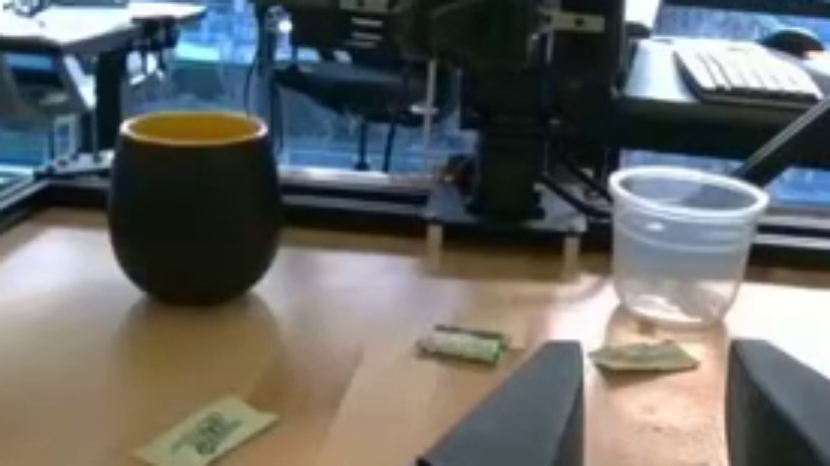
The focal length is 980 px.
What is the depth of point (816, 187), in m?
1.08
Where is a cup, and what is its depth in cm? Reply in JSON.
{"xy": [193, 166], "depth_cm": 56.9}
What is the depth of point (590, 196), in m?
0.82
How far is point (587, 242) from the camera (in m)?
0.77
